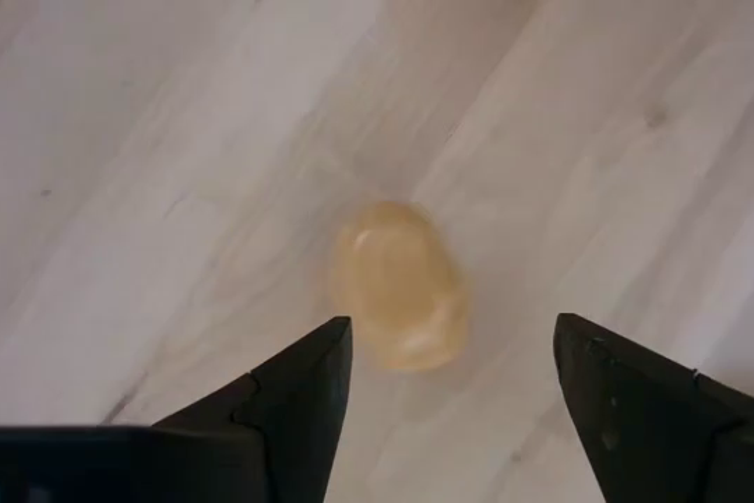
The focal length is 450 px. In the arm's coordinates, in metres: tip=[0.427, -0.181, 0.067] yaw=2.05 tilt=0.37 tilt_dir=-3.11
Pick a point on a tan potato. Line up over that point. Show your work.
Tan potato: pixel (398, 285)
Where the gripper would land: (417, 316)
Gap right in the image ~ -0.007 m
Gap up in the image ~ 0.009 m
Image right, in the arm's axes = (cos(yaw), sin(yaw)) = (cos(2.05), sin(2.05)) = (-0.461, 0.887)
Image up, in the arm's axes = (-sin(yaw), cos(yaw)) = (-0.887, -0.461)
Move = gap right * image right + gap up * image up = -0.007 * (-0.461, 0.887) + 0.009 * (-0.887, -0.461) = (-0.005, -0.010) m
Goal = tip + move = (0.427, -0.181) + (-0.005, -0.010) = (0.422, -0.191) m
Length of the move = sqrt((-0.005)**2 + (-0.010)**2) = 0.011 m
Already lined up (within 0.02 m)? 0.011 < 0.02, so yes
